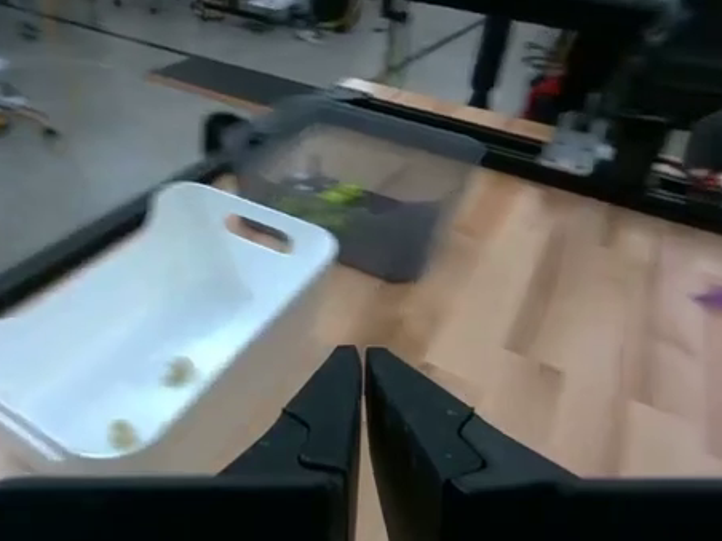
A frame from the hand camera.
How far is the surface at (478,101) from where the picture was taken?
approx. 2.77 meters
How far is the surface at (136,241) from where the picture was taken?
approx. 0.34 meters
How far is the surface at (368,134) from where the picture was taken?
approx. 0.55 meters
How far is the surface at (79,43) from where the picture was taken?
approx. 3.45 meters
How far is the surface at (296,213) from where the picture was taken?
approx. 0.43 meters
How far is the surface at (158,91) from where the picture was taken?
approx. 2.92 meters
